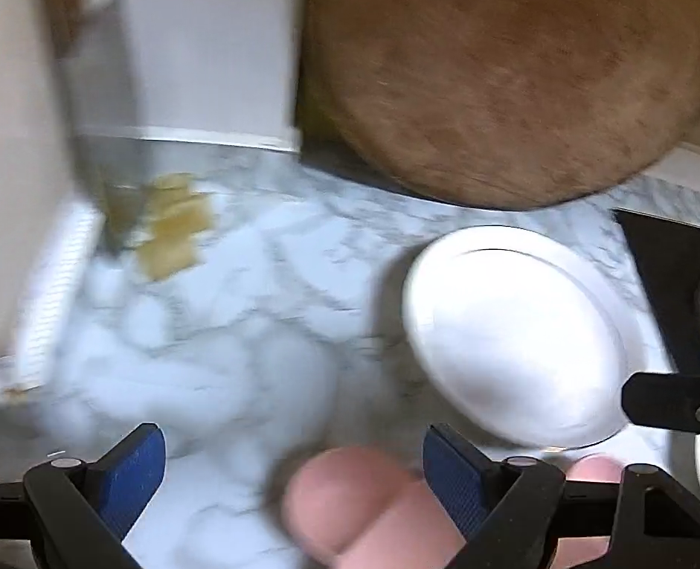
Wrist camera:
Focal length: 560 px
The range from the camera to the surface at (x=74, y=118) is 12 inches.
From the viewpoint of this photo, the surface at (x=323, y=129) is 18 inches away.
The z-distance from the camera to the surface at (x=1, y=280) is 10 inches.
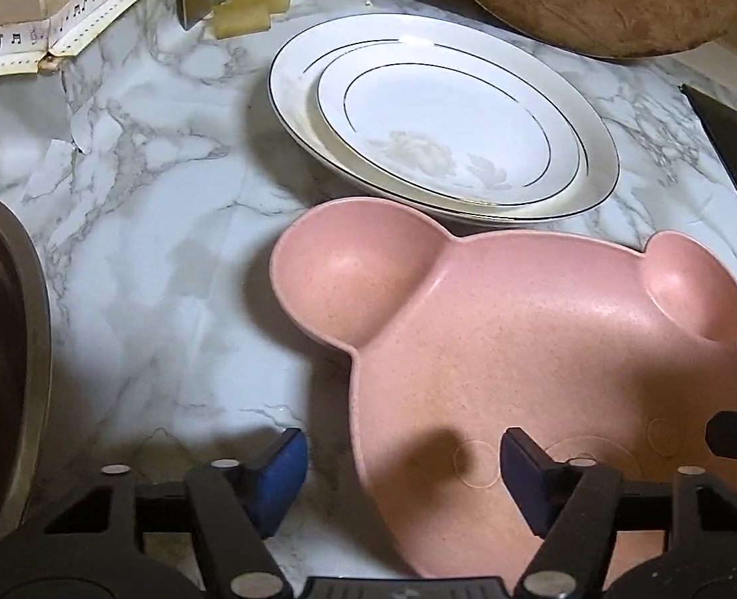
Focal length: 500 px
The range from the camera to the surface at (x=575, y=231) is 10 inches.
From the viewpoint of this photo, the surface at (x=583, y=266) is 8 inches away.
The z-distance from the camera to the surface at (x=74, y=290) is 8 inches.
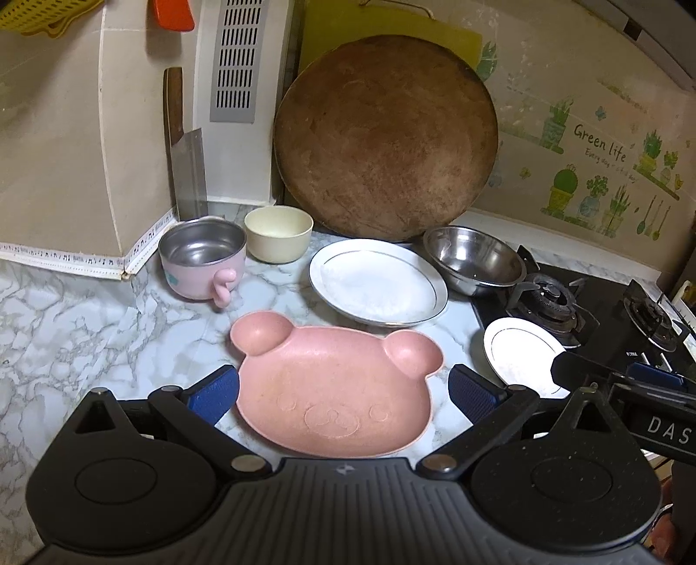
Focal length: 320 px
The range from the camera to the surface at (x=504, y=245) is 22 inches.
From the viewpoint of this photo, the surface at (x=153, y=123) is 13 inches away.
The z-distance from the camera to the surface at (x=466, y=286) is 19 inches.
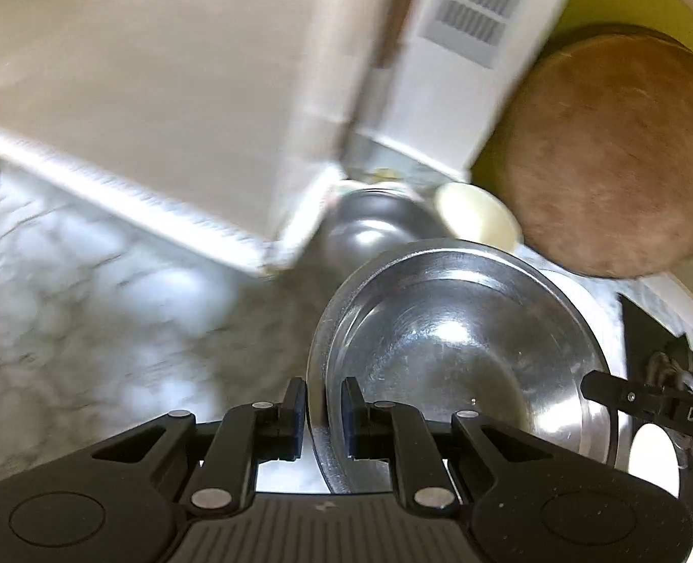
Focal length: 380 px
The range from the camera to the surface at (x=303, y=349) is 13 inches.
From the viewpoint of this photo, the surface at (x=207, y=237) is 12 inches away.
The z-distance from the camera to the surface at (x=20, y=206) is 12 inches.
